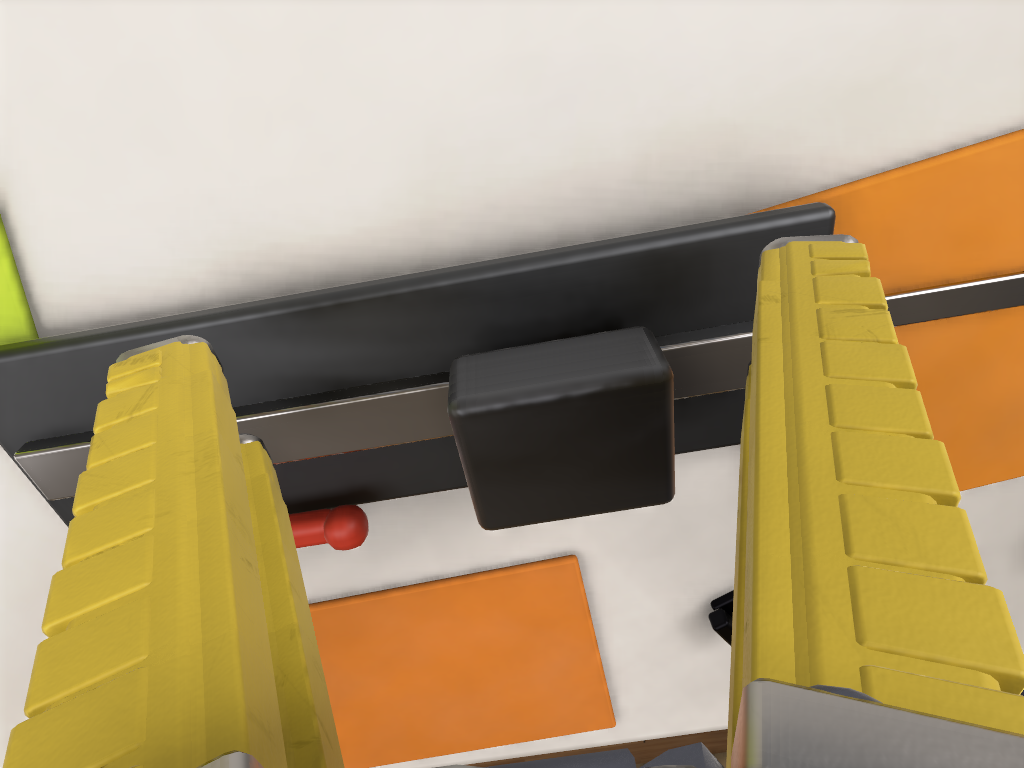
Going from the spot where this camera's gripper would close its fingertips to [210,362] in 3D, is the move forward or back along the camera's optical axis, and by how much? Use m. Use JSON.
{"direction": "back", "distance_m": 0.019}

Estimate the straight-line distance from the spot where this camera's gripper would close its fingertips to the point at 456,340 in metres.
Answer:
0.033

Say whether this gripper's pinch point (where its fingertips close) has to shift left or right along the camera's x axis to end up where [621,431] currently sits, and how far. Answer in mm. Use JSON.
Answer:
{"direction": "right", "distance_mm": 32}

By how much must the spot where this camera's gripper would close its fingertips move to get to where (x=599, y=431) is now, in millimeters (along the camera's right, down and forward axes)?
(26, 17, 2)

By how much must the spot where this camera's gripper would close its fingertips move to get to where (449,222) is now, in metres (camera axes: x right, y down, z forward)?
(-0.013, -0.041, 0.024)

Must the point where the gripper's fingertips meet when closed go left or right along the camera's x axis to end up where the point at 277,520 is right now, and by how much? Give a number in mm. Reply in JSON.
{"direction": "left", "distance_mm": 46}

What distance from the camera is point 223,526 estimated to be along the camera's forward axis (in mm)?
86

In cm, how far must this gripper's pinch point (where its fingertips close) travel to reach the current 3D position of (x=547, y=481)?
3.5

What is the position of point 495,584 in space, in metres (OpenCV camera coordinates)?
(-0.007, 0.085, 0.252)

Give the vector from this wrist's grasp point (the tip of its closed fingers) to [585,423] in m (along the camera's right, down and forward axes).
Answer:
(0.022, 0.015, 0.000)

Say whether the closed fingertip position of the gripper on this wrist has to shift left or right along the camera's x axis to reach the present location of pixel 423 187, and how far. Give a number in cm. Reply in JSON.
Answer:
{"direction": "left", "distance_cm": 2.0}

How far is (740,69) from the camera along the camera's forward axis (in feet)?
0.501

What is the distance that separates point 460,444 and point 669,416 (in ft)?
0.172

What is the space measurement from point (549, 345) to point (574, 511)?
46mm

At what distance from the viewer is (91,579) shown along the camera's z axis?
0.079 meters

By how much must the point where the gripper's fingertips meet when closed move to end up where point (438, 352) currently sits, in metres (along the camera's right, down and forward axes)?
(-0.017, -0.004, 0.031)

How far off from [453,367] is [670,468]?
6.3 centimetres

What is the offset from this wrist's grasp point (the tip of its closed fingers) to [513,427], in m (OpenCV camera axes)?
(0.005, 0.016, 0.000)

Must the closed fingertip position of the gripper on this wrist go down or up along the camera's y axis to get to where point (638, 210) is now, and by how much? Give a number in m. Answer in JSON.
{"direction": "up", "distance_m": 0.045}

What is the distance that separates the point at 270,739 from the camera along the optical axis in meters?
0.068
